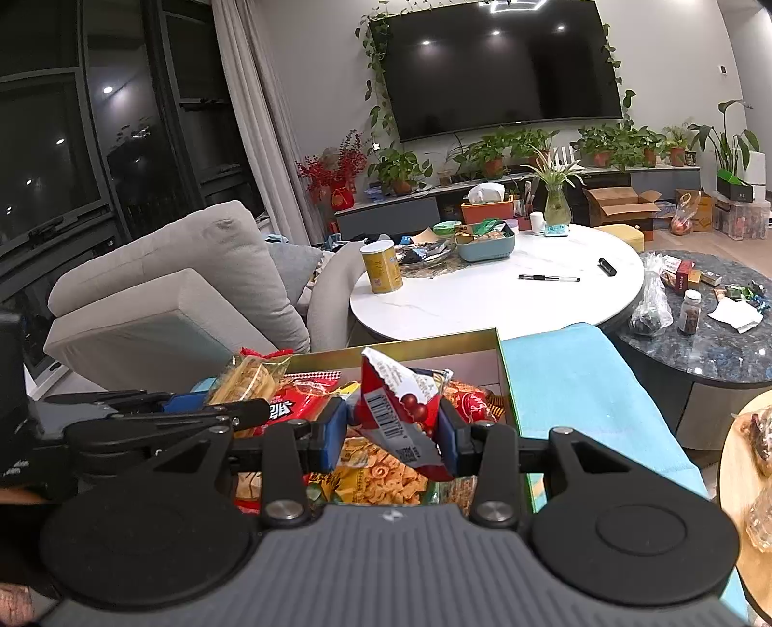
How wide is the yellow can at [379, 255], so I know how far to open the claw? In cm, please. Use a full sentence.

The yellow can at [379, 255] is roughly 7.7 cm across.

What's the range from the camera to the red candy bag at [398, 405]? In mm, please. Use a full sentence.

The red candy bag at [398, 405] appears at a camera distance of 119 mm.

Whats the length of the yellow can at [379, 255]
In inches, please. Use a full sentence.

Along its longest axis, the yellow can at [379, 255] measures 5.1 in.

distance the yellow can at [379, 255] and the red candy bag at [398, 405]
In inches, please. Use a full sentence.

The yellow can at [379, 255] and the red candy bag at [398, 405] sit about 29.8 in from each other.

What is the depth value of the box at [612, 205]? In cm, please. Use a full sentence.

The camera sees the box at [612, 205] at a depth of 168.8 cm.

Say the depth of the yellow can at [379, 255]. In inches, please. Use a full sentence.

The depth of the yellow can at [379, 255] is 33.5 in.

